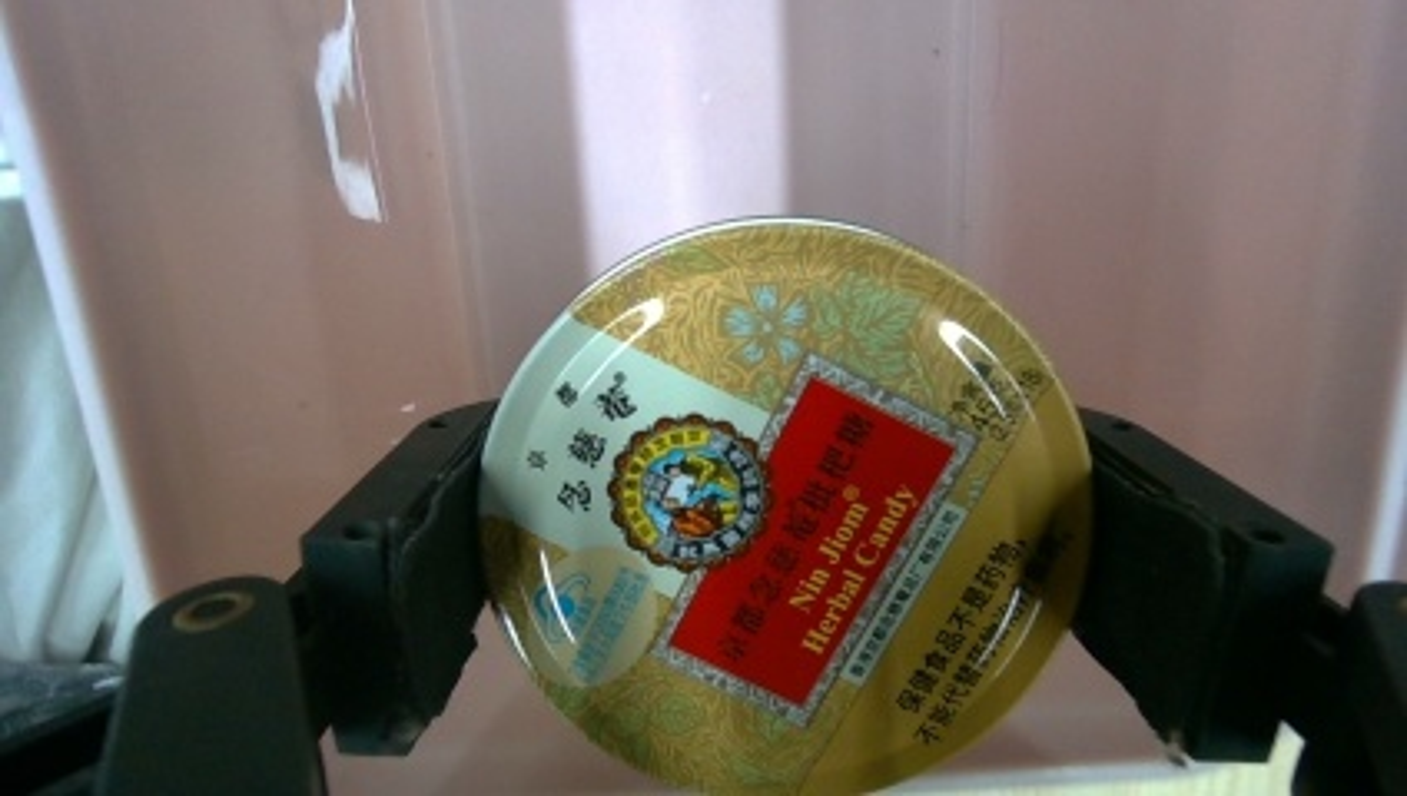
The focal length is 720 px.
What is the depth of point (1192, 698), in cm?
6.5
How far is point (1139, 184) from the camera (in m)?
0.204
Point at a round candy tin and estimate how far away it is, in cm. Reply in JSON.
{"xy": [784, 492], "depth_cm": 7.1}
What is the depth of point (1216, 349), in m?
0.217
